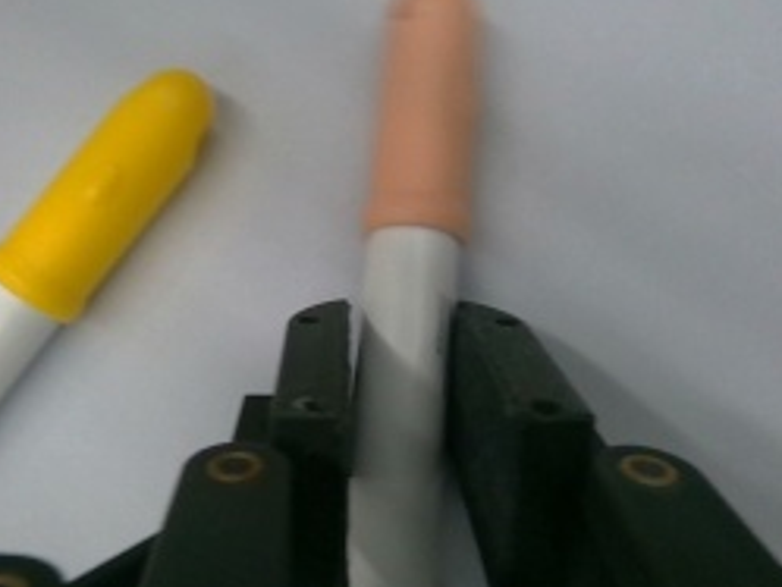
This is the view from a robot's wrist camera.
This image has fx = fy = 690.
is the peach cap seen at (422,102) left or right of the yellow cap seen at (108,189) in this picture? Right.
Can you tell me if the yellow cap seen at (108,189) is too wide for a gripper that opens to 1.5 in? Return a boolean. False
